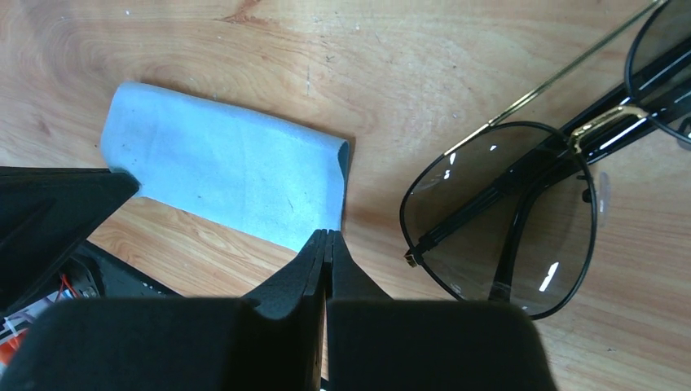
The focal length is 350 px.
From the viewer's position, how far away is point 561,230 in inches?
4.31

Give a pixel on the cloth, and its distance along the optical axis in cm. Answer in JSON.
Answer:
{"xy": [228, 179], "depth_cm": 17.3}

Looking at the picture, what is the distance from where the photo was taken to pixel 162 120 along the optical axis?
0.178 meters

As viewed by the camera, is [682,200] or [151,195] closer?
[682,200]

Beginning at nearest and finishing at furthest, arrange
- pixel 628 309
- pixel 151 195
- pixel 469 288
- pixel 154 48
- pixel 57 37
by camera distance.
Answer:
pixel 628 309 < pixel 469 288 < pixel 154 48 < pixel 151 195 < pixel 57 37

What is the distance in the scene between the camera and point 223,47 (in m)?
0.154

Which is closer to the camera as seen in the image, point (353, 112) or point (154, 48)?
point (353, 112)

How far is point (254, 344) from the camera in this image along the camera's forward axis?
0.131 ft

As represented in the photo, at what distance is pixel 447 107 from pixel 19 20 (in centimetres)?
30.2

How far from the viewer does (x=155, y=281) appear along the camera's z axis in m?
0.302

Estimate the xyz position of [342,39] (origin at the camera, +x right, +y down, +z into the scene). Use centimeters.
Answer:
(0.0, -5.4, 12.4)

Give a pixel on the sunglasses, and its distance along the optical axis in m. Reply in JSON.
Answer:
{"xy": [505, 220], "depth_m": 0.117}

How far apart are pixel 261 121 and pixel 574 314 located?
13.9cm

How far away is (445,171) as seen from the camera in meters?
0.122

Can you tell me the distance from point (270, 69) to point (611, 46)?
115 mm

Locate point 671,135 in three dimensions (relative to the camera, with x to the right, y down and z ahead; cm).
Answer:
(8.3, -1.5, 8.7)

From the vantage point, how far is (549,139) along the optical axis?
3.96 inches

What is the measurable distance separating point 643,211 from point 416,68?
0.077 metres

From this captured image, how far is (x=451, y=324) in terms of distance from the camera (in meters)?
0.032
